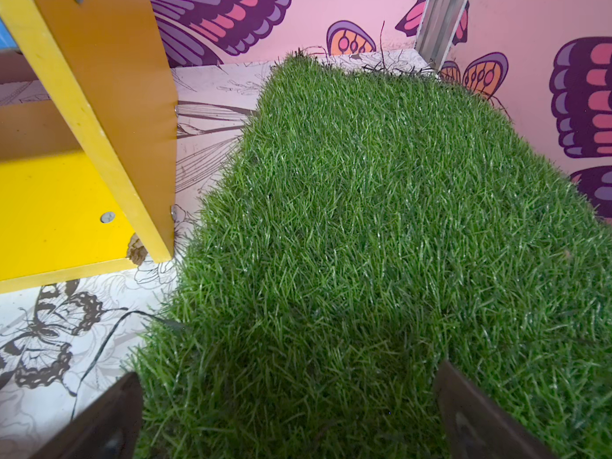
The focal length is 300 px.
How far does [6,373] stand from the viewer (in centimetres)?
15.5

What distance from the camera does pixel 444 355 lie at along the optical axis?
149 mm

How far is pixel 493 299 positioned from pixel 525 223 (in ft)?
0.23

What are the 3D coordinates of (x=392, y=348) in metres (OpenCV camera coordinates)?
(0.041, 0.053, 0.148)

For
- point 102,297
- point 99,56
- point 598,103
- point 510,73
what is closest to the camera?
point 99,56

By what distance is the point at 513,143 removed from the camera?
251 millimetres

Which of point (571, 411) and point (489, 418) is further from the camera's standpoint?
point (571, 411)

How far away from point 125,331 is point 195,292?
62 millimetres

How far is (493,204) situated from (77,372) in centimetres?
26.7

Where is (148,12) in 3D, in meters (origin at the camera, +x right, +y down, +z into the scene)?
(-0.130, -0.167, 0.230)

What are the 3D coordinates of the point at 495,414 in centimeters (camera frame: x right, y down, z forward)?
(4.6, 4.2, 7.7)

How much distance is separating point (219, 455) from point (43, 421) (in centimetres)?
10.1

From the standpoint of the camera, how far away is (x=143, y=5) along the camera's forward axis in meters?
0.22

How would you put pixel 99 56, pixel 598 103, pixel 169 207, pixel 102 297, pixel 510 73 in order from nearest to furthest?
pixel 99 56 < pixel 102 297 < pixel 169 207 < pixel 598 103 < pixel 510 73

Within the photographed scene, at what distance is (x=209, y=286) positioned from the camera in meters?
0.15

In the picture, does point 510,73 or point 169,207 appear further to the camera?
point 510,73

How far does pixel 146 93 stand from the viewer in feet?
0.63

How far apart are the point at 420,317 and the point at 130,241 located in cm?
18.1

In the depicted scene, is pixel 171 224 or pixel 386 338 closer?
pixel 386 338

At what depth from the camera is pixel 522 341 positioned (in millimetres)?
154

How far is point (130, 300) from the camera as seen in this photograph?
0.18 metres

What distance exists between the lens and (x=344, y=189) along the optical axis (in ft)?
0.66

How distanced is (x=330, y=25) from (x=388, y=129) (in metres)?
0.23
